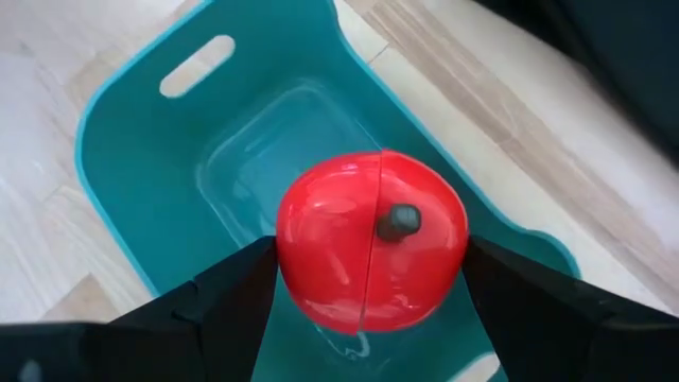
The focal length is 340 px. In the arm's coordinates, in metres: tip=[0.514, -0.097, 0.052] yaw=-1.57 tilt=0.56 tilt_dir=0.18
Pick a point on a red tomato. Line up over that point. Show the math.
Red tomato: pixel (371, 255)
Where the gripper would land: (374, 253)
Error right in the image ≈ 0.000 m
Error up in the image ≈ -0.001 m
Image right, in the arm's axes = (cos(yaw), sin(yaw)) = (cos(-1.57), sin(-1.57)) = (0.001, -1.000)
Image up, in the arm's axes = (-sin(yaw), cos(yaw)) = (1.000, 0.001)
Move = error right × image right + error up × image up = 0.000 × (0.001, -1.000) + (-0.001) × (1.000, 0.001) = (-0.001, 0.000) m
Target = tip + move = (0.514, -0.097) + (-0.001, 0.000) = (0.513, -0.097) m
Distance to move = √((-0.001)² + 0.000²) = 0.001 m
Lined up before the move (within 0.02 m)? 0.001 < 0.02, so yes
